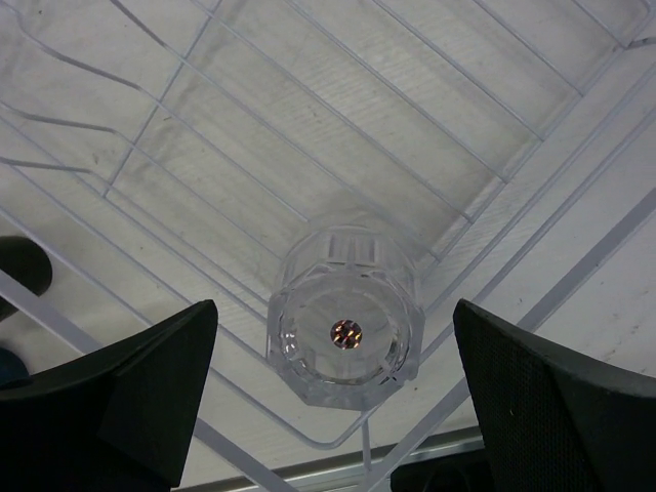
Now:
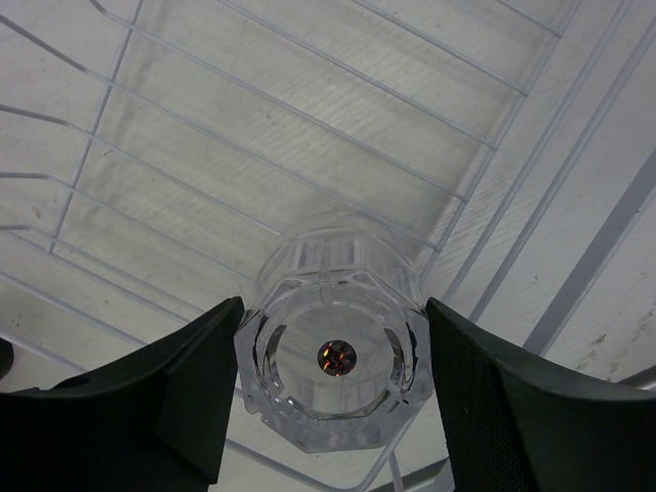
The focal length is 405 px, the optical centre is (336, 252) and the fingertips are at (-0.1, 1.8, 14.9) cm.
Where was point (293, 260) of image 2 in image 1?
[323, 249]
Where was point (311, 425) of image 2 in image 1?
[313, 384]
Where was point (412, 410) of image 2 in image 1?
[396, 387]
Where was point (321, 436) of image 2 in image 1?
[320, 393]
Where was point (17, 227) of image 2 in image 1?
[81, 170]
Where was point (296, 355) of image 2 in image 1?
[311, 326]
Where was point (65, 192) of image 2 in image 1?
[125, 146]
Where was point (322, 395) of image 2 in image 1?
[321, 362]
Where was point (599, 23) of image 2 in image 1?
[619, 90]
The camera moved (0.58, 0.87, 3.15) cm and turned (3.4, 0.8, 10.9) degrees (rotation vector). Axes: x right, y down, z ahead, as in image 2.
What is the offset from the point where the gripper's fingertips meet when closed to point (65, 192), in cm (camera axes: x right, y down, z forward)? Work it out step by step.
In image 1: (125, 146)
Lens distortion: small
Without the rotation = (125, 146) rotated by (-3.4, -0.8, -10.9) degrees = (106, 212)
Disparity in x = 106 - 65 = 41 px
Pixels from centre = 106 - 336 = -230 px
Depth = (focal length * move right - pixels from centre * move ahead) / disparity = (405 * 0.58 - (-230) * 3.15) / 41 = (234.9 - (-724.5)) / 41 = 959.4 / 41 = 23.4 cm
Right of the camera: about -15.9 cm
Down from the camera: about -3.5 cm
From the fingertips = (right, down, depth) - fingertips = (-15.9, -3.5, 23.4) - (-0.1, 1.8, 14.9) = (-15.8, -5.3, 8.5) cm
If I closed now, would that point be between the fingertips? no
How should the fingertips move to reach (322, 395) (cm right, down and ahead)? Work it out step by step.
In image 1: (321, 362)
Lens distortion: small
Without the rotation = (321, 362) rotated by (-3.4, -0.8, -10.9) degrees = (339, 390)
Disparity in x = 339 - 322 = 17 px
Pixels from centre = 339 - 336 = 3 px
Depth = (focal length * move right - pixels from centre * move ahead) / disparity = (405 * 0.58 - 3 * 3.15) / 17 = (234.9 - 9.45) / 17 = 225.45 / 17 = 13.3 cm
Right of the camera = (x - centre x) * depth / focal length = (322 - 336) * 13.3 / 405 = -0.5 cm
Down from the camera = (y - centre y) * depth / focal length = (395 - 252) * 13.3 / 405 = 4.7 cm
From the fingertips = (right, down, depth) - fingertips = (-0.5, 4.7, 13.3) - (-0.1, 1.8, 14.9) = (-0.4, 2.9, -1.6) cm
If I closed now, would that point be between the fingertips? maybe
